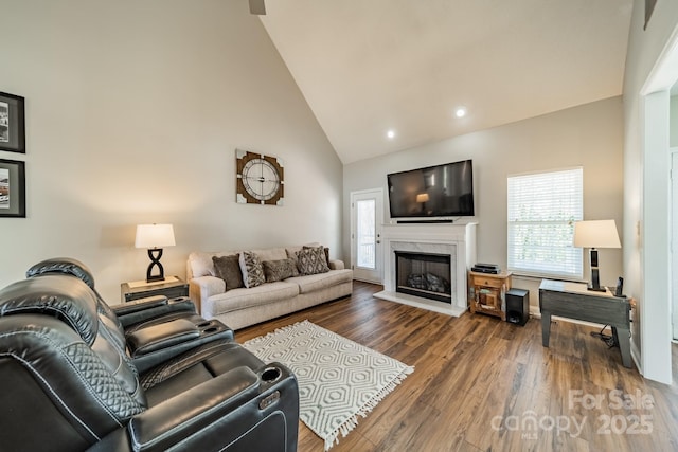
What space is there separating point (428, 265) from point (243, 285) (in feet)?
9.47

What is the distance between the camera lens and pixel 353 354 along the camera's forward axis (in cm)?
246

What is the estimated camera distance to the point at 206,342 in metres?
1.70

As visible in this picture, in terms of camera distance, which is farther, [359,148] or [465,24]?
[359,148]

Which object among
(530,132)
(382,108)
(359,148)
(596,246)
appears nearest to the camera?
(596,246)

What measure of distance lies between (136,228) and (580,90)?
218 inches

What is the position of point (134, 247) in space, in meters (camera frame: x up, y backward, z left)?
(-0.26, -3.11, 2.50)

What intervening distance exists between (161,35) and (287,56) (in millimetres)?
1805

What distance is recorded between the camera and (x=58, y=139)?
8.68 feet

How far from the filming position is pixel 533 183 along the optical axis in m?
3.44

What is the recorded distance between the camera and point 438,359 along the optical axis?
237 centimetres

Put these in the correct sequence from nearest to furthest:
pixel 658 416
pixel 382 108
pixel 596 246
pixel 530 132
1. pixel 658 416
2. pixel 596 246
3. pixel 530 132
4. pixel 382 108

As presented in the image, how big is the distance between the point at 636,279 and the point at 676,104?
6.15 ft

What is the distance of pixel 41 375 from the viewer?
2.12ft

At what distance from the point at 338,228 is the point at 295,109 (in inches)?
99.8

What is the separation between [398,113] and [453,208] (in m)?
1.79

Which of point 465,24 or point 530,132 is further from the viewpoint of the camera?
point 530,132

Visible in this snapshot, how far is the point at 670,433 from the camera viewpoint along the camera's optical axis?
154cm

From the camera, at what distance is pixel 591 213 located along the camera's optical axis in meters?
3.03

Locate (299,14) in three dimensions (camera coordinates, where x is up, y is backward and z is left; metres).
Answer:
(2.94, -3.54, 0.55)

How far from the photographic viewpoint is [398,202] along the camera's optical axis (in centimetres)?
470

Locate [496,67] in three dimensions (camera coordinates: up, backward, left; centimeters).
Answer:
(192, -308, -190)

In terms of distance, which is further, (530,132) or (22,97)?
(530,132)
